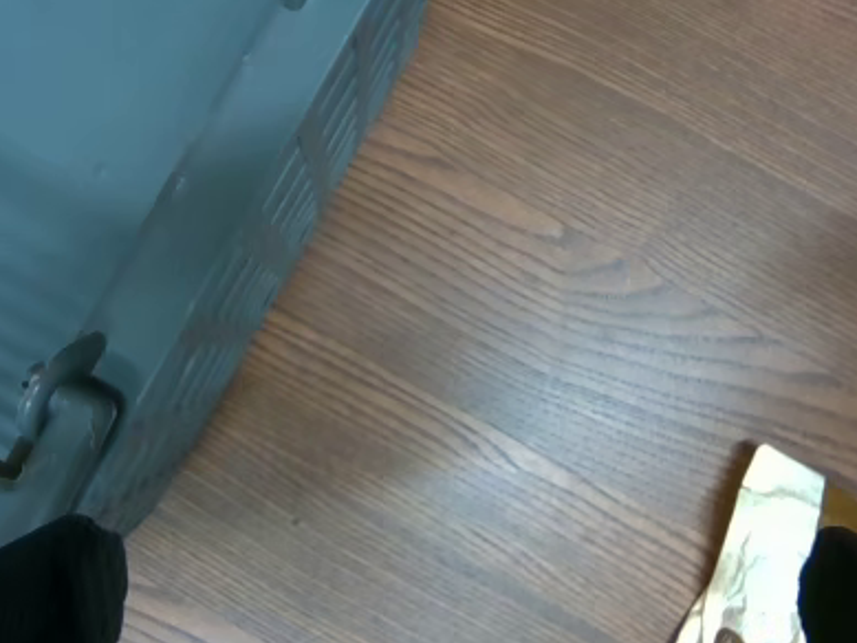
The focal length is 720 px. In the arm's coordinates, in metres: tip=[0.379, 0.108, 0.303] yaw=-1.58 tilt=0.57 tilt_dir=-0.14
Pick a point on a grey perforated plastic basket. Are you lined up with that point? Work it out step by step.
Grey perforated plastic basket: at (69, 86)
Going straight down, the gripper lands at: (410, 424)
Offset right in the image ≈ -0.195 m
Offset up in the image ≈ 0.187 m
Image right, in the arm's axes = (cos(yaw), sin(yaw)) = (cos(-1.58), sin(-1.58)) = (-0.009, -1.000)
Image up, in the arm's axes = (-sin(yaw), cos(yaw)) = (1.000, -0.009)
Move = offset right × image right + offset up × image up = -0.195 × (-0.009, -1.000) + 0.187 × (1.000, -0.009) = (0.189, 0.193) m
Goal = tip + move = (0.379, 0.108) + (0.189, 0.193) = (0.568, 0.301) m
Length of the move = √(0.189² + 0.193²) = 0.270 m
Lined up (within 0.02 m)? 0.270 ≥ 0.02, so no
